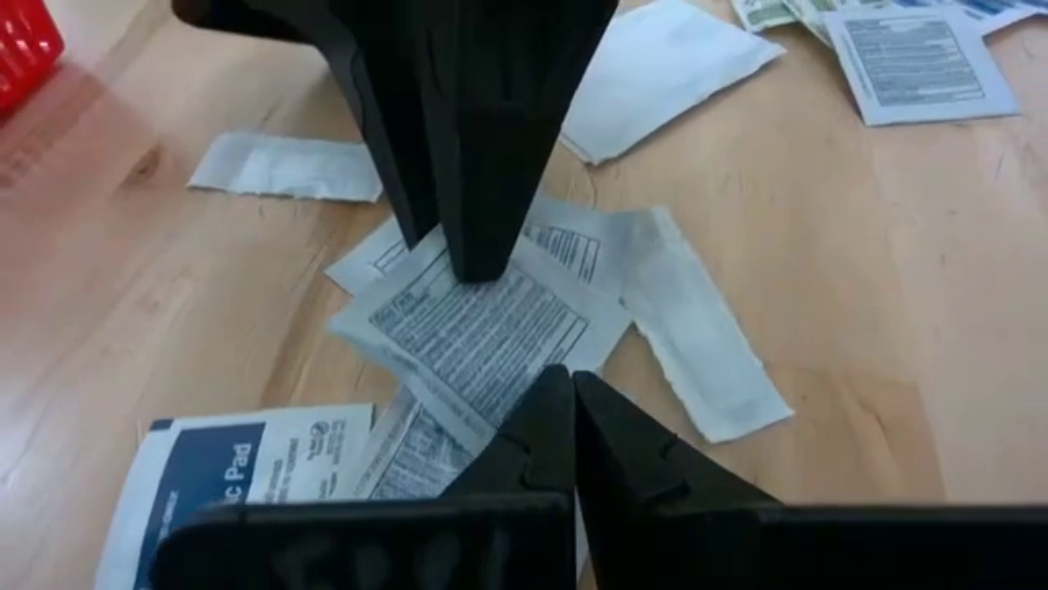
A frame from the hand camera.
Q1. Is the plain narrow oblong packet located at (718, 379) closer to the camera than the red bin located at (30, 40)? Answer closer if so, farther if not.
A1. closer

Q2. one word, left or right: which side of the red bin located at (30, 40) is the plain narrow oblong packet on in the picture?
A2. right

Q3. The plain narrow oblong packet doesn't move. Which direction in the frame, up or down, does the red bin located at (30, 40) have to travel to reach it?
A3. down

